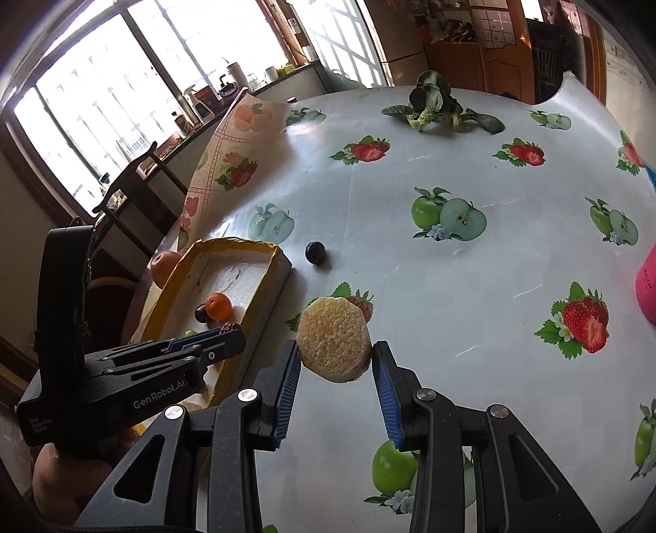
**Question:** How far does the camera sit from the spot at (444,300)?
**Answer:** 22.5cm

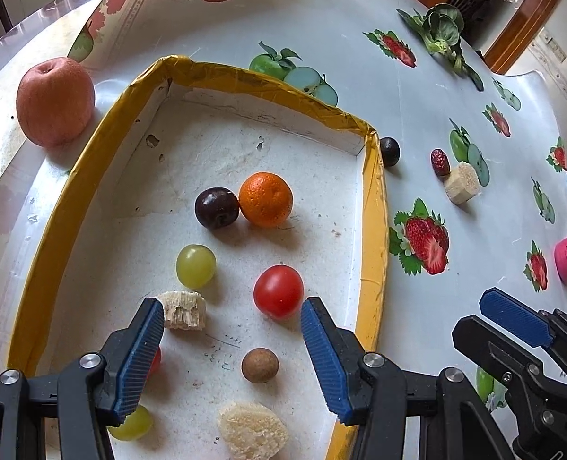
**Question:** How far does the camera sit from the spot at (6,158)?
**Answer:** 18.7cm

